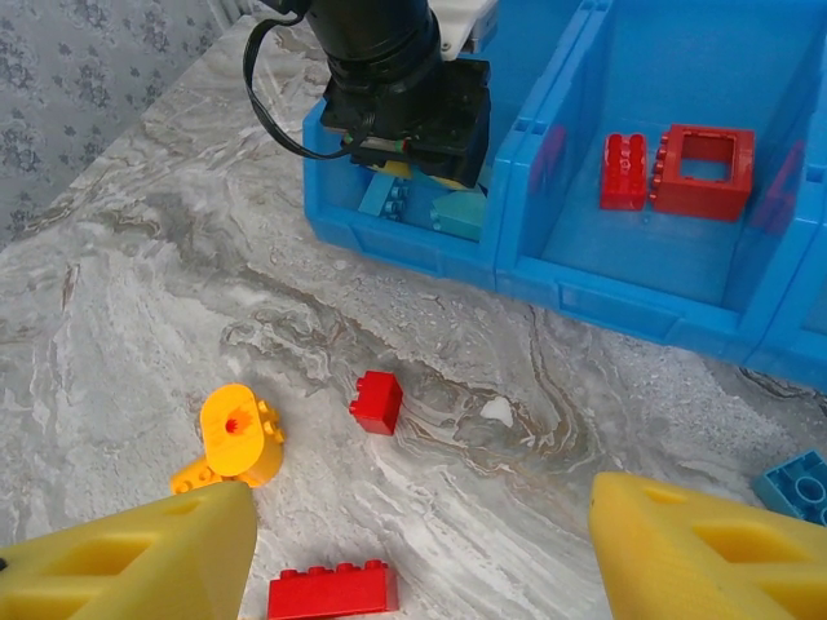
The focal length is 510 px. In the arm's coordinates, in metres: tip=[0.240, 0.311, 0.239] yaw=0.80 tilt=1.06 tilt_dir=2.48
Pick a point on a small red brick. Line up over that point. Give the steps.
Small red brick: pixel (376, 401)
Where the gripper would land: (500, 605)
Offset right in the picture ≈ -0.062 m
Offset up in the picture ≈ 0.110 m
Picture right, in the arm's axes = (cos(yaw), sin(yaw)) = (cos(0.80), sin(0.80)) = (0.697, 0.717)
Picture up, in the arm's axes = (-sin(yaw), cos(yaw)) = (-0.717, 0.697)
Move = offset right · picture right + offset up · picture up = -0.062 · (0.697, 0.717) + 0.110 · (-0.717, 0.697) = (-0.122, 0.032) m
New position = tip + move = (0.240, 0.311) + (-0.122, 0.032) = (0.118, 0.343) m
Distance to move = √((-0.122)² + 0.032²) = 0.126 m
Lined up already (within 0.02 m)? 0.126 ≥ 0.02, so no
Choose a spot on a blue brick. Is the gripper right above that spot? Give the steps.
Blue brick: pixel (794, 483)
Where the gripper would land: (500, 605)
Offset right in the picture ≈ 0.157 m
Offset up in the picture ≈ 0.048 m
Picture right, in the arm's axes = (cos(yaw), sin(yaw)) = (cos(0.80), sin(0.80)) = (0.697, 0.717)
Picture up, in the arm's axes = (-sin(yaw), cos(yaw)) = (-0.717, 0.697)
Move = offset right · picture right + offset up · picture up = 0.157 · (0.697, 0.717) + 0.048 · (-0.717, 0.697) = (0.075, 0.146) m
New position = tip + move = (0.240, 0.311) + (0.075, 0.146) = (0.315, 0.457) m
Distance to move = √(0.075² + 0.146²) = 0.164 m
Lined up (within 0.02 m)? 0.164 ≥ 0.02, so no
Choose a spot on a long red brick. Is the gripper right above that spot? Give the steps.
Long red brick: pixel (330, 592)
Where the gripper would land: (500, 605)
Offset right in the picture ≈ -0.085 m
Offset up in the picture ≈ 0.006 m
Picture right, in the arm's axes = (cos(yaw), sin(yaw)) = (cos(0.80), sin(0.80)) = (0.697, 0.717)
Picture up, in the arm's axes = (-sin(yaw), cos(yaw)) = (-0.717, 0.697)
Move = offset right · picture right + offset up · picture up = -0.085 · (0.697, 0.717) + 0.006 · (-0.717, 0.697) = (-0.064, -0.057) m
New position = tip + move = (0.240, 0.311) + (-0.064, -0.057) = (0.176, 0.254) m
Distance to move = √((-0.064)² + (-0.057)²) = 0.086 m
Lined up (within 0.02 m)? 0.086 ≥ 0.02, so no
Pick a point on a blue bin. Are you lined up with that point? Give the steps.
Blue bin: pixel (427, 246)
Where the gripper would land: (500, 605)
Offset right in the picture ≈ -0.022 m
Offset up in the picture ≈ 0.208 m
Picture right, in the arm's axes = (cos(yaw), sin(yaw)) = (cos(0.80), sin(0.80)) = (0.697, 0.717)
Picture up, in the arm's axes = (-sin(yaw), cos(yaw)) = (-0.717, 0.697)
Move = offset right · picture right + offset up · picture up = -0.022 · (0.697, 0.717) + 0.208 · (-0.717, 0.697) = (-0.164, 0.129) m
New position = tip + move = (0.240, 0.311) + (-0.164, 0.129) = (0.076, 0.440) m
Distance to move = √((-0.164)² + 0.129²) = 0.209 m
Lined up (within 0.02 m)? 0.209 ≥ 0.02, so no
